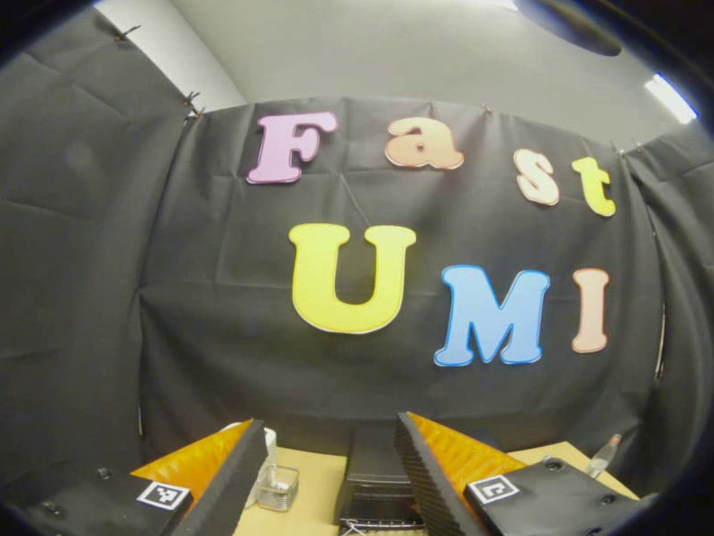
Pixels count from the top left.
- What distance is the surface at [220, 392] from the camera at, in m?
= 0.734
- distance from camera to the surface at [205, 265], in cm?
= 80.2
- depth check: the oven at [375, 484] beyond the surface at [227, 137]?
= no
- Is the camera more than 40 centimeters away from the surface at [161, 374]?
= yes
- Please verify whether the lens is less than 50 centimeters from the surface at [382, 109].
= no
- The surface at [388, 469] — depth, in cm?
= 41.5
